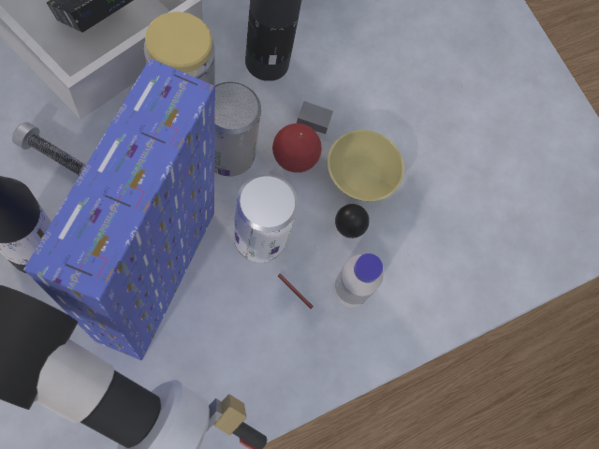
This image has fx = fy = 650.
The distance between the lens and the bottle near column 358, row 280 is 71.5 cm.
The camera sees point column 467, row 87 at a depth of 92.1 cm.
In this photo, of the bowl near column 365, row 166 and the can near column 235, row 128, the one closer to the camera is the can.
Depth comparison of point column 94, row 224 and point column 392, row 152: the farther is point column 392, row 152.
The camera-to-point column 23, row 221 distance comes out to 63.4 cm.
